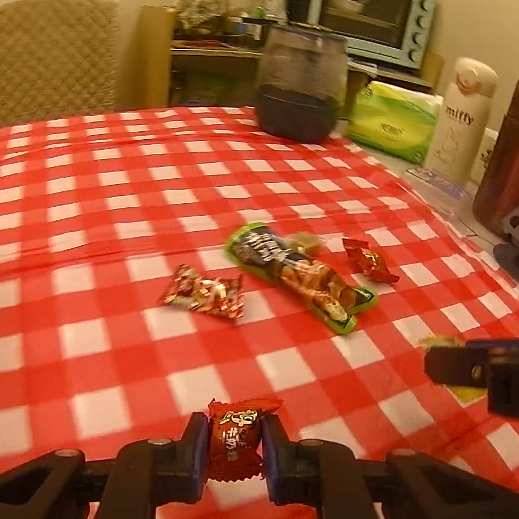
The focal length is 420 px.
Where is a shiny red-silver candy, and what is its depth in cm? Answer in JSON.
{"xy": [203, 293], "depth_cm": 27.4}
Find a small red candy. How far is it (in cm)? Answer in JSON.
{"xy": [368, 260], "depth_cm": 32.2}
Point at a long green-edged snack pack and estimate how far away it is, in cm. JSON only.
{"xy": [301, 279], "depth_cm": 28.7}
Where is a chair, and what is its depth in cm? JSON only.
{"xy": [40, 57], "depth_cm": 87.5}
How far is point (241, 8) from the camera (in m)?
1.128
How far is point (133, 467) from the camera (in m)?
0.088
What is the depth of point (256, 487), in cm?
19.2
